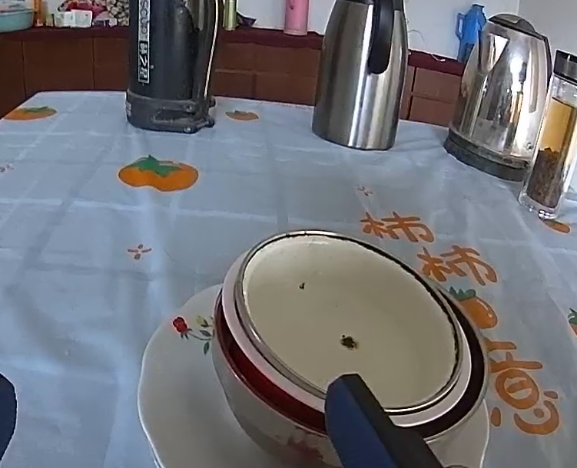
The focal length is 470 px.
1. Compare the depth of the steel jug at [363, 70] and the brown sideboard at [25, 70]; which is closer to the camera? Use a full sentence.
Comparing the steel jug at [363, 70] and the brown sideboard at [25, 70], the smaller distance from the camera belongs to the steel jug.
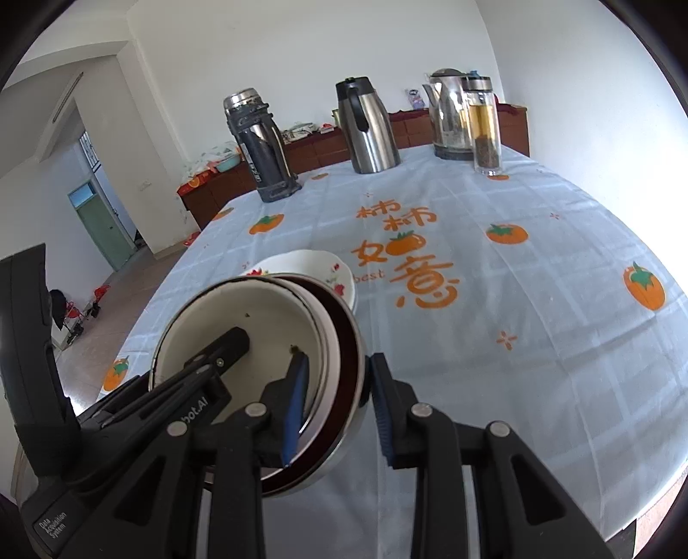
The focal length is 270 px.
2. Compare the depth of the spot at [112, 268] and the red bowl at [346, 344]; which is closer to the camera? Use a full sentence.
Comparing the spot at [112, 268] and the red bowl at [346, 344], the smaller distance from the camera belongs to the red bowl at [346, 344].
